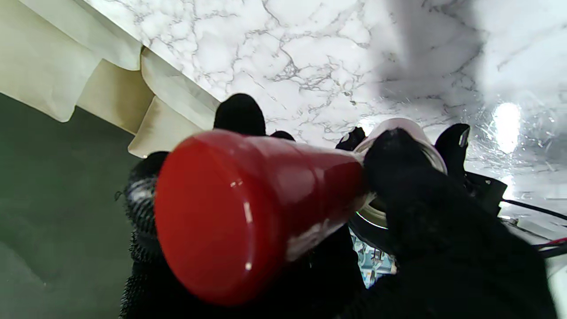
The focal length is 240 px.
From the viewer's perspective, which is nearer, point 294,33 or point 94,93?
point 294,33

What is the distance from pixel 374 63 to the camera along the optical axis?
0.310 m

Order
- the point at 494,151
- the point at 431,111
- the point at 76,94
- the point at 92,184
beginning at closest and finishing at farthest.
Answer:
the point at 431,111 < the point at 494,151 < the point at 76,94 < the point at 92,184

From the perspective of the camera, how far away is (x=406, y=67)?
0.302 meters

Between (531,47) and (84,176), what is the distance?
700mm

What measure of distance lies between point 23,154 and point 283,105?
45.9 centimetres

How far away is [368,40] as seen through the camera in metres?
0.280

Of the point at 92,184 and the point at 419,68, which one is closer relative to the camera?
the point at 419,68

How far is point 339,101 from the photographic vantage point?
1.348ft

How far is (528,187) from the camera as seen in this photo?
50.5 centimetres

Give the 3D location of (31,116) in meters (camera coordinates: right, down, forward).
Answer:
(-0.421, -0.079, 0.408)

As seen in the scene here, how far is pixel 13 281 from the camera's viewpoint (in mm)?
410

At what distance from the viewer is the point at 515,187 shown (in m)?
0.521

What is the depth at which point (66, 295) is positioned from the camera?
0.472 meters

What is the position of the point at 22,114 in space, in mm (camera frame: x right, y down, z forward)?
(-427, -80, 397)

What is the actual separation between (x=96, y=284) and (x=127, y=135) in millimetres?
328

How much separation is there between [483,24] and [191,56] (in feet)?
1.296

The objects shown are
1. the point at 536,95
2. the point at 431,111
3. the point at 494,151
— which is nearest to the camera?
the point at 536,95

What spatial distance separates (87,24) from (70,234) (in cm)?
40.5

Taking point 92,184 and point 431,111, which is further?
point 92,184

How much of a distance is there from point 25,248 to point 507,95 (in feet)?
2.555

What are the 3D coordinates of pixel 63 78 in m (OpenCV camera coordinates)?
(-0.392, -0.154, 0.437)

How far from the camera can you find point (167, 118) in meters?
0.611
